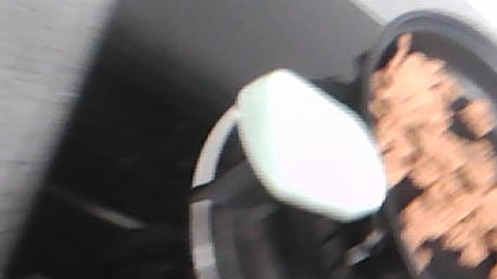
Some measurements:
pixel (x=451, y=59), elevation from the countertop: 8 cm
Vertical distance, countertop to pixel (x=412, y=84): 8 cm
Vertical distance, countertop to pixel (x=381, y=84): 8 cm
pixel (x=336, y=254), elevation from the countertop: 4 cm
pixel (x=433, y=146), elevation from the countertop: 7 cm
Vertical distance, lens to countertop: 23 cm
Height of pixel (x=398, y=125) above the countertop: 8 cm
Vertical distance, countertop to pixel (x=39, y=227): 0 cm
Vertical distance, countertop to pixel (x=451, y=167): 7 cm
